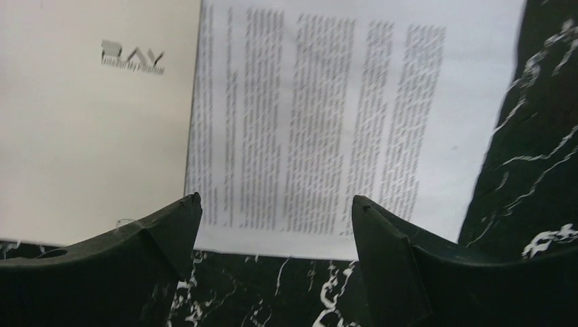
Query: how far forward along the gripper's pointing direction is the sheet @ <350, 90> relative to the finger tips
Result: The approach depth from the fingertips to the sheet @ <350, 90> is about 9.1 centimetres.
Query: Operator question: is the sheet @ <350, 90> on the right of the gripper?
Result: Yes.
